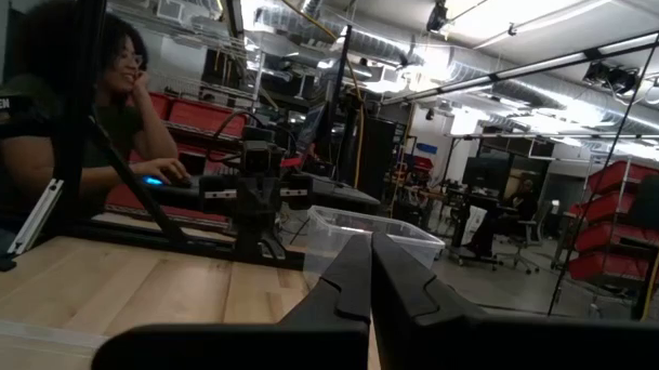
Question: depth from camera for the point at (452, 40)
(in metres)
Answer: 4.556m or so.

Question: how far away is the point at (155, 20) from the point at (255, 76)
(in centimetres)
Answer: About 146.2cm apart.

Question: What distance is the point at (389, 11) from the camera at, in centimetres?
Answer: Roughly 427.6cm.

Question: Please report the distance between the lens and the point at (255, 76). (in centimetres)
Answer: The camera is 487.4cm from the point at (255, 76).

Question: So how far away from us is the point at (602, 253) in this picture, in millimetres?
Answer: Depth: 3384mm.

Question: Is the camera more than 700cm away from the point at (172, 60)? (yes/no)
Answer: no

